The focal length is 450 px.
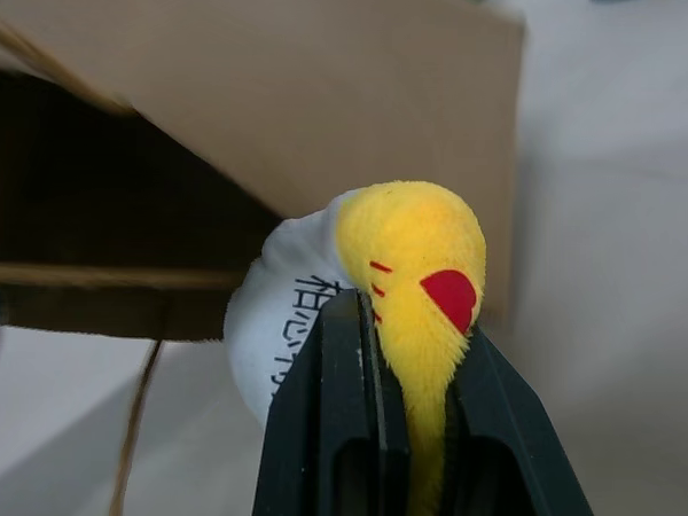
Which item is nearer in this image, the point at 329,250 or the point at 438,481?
the point at 438,481

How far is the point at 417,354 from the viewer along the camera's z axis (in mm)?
64

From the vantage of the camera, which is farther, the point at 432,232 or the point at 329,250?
the point at 329,250

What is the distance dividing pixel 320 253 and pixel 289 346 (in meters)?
0.023

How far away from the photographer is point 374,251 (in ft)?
0.251

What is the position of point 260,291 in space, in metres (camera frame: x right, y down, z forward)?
(-0.021, 0.009, 0.117)

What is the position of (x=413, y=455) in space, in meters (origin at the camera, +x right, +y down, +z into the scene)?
(0.009, 0.027, 0.061)

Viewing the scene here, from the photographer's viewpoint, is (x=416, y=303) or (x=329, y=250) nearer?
(x=416, y=303)

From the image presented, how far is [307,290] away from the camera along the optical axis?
0.110 m

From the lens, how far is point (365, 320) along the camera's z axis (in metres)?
0.076

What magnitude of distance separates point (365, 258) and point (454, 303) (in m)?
0.018

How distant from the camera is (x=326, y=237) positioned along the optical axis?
0.340 feet

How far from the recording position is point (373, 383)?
63 millimetres

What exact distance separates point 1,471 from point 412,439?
35.3cm

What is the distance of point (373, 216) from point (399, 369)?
1.16 inches

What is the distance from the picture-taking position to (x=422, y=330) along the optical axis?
2.56 inches

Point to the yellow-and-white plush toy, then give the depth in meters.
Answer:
[398,270], 0.071 meters

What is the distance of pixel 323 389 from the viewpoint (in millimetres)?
61
